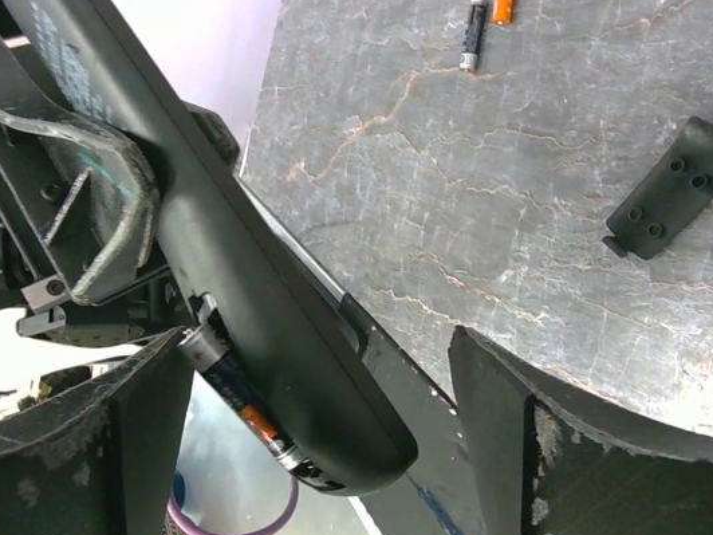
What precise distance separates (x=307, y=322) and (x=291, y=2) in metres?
0.525

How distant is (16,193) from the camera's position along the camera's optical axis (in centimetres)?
17.3

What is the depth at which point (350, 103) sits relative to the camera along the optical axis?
0.442 metres

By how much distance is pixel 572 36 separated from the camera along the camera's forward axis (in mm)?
272

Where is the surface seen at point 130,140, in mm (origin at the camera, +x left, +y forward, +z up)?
(56, 127, 32)

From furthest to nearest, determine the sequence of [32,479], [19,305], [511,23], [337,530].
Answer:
[337,530], [511,23], [19,305], [32,479]

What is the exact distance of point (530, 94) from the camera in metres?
0.291

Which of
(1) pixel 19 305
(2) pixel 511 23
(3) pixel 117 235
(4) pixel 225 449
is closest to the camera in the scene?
(3) pixel 117 235

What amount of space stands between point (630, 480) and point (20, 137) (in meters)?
0.202

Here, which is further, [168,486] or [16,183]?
[16,183]

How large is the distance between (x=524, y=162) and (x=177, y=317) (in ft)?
0.805

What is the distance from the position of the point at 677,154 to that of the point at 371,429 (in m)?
0.187

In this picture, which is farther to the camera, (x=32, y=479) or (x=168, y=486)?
(x=168, y=486)

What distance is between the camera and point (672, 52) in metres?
0.232

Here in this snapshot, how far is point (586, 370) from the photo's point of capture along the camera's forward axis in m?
0.253

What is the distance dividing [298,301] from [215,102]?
0.589 meters

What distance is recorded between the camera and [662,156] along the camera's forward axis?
0.762ft

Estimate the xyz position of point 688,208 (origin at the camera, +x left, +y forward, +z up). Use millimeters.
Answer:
(-134, 218, 24)

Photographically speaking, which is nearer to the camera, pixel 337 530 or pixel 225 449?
pixel 337 530

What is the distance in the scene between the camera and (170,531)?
1.992 feet

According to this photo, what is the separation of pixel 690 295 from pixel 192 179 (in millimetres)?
202

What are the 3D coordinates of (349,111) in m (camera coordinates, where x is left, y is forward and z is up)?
(0.007, 0.441, 0.130)

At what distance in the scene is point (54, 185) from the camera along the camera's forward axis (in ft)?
0.576
